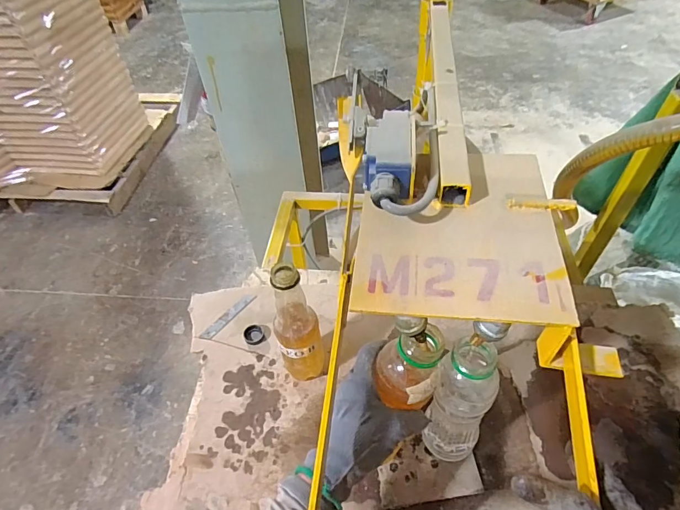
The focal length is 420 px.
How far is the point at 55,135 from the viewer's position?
2126mm

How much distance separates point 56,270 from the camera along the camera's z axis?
5.835 ft

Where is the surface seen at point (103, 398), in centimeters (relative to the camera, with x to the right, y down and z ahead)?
(-78.3, 47.4, 139.6)

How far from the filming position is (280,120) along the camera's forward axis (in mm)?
992

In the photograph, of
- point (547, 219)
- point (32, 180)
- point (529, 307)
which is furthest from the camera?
point (32, 180)

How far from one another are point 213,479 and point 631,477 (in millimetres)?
486

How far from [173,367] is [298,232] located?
0.808 meters

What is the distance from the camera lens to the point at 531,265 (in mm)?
320

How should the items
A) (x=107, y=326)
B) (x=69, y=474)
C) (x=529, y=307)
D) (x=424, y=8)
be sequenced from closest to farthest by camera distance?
(x=529, y=307) < (x=424, y=8) < (x=69, y=474) < (x=107, y=326)

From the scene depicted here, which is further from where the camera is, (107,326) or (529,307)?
(107,326)

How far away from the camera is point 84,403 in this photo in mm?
1383

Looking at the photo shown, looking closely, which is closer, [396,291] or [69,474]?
[396,291]

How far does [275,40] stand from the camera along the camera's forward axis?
86.5cm

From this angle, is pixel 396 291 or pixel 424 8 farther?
pixel 424 8

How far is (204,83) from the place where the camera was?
3.084 ft

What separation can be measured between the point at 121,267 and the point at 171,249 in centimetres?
21.1

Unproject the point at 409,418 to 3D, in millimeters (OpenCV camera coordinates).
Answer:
(63, 147, 379)

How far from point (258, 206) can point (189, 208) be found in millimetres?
999

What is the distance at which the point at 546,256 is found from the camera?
1.066ft

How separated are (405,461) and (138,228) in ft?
5.800

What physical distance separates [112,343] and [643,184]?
65.70 inches

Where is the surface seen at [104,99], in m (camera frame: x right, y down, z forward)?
(-1.121, -0.738, 2.004)

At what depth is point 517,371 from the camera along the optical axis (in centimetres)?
56.9
